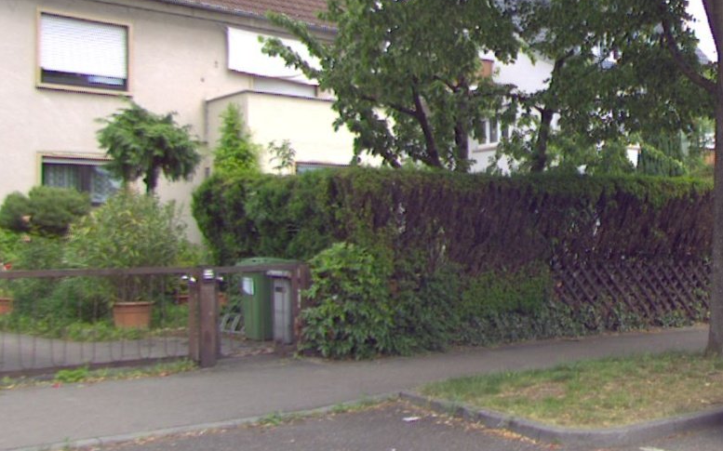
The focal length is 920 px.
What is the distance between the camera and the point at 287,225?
12422 millimetres

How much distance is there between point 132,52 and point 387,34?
46.4ft

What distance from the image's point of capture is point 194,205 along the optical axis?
14.0 meters

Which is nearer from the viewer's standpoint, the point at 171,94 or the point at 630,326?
the point at 630,326

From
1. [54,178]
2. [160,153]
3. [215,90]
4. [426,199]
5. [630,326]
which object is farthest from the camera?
[215,90]

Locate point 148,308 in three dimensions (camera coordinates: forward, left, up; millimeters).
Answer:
(12970, 2707, -1051)

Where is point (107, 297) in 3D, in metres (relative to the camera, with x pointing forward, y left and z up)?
(12.86, 3.18, -0.89)

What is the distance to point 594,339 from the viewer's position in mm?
11646

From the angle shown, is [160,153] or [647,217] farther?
[160,153]

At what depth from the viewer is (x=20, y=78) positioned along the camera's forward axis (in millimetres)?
20869

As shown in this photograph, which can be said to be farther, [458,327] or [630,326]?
[630,326]

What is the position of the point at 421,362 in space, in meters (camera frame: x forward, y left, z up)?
(10.23, -0.68, -1.45)

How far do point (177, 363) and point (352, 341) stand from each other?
6.11ft

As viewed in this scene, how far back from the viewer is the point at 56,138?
69.7 ft

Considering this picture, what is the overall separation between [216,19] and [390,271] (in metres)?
13.9

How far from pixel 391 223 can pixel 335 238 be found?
0.82 meters

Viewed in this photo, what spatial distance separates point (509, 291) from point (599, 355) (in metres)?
2.39

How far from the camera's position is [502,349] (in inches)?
431

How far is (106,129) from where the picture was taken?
15582 mm

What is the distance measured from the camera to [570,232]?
482 inches

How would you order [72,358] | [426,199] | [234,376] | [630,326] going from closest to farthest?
[234,376] < [72,358] < [426,199] < [630,326]

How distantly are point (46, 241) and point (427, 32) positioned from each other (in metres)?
7.69

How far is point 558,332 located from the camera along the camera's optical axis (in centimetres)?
1220
